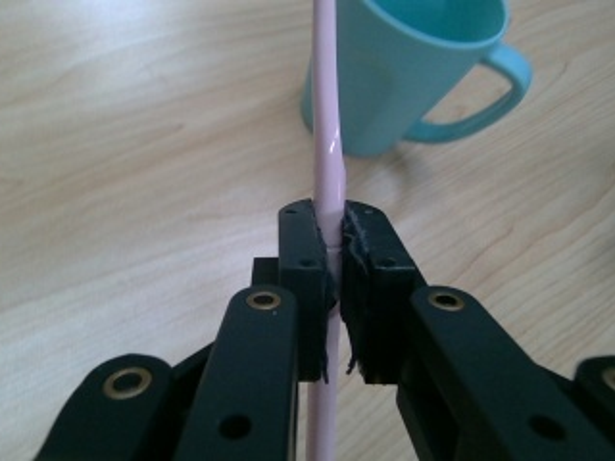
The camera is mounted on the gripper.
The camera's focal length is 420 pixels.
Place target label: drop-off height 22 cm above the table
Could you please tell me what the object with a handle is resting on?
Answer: A light wood-grain surface
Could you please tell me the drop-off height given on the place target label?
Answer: 22 cm
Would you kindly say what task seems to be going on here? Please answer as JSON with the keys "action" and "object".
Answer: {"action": "gripping", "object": "thin pink stick-like item"}
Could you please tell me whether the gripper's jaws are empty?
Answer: No, the jaws are holding something.
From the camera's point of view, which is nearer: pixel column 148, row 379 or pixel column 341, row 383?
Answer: The closer one is pixel column 148, row 379.
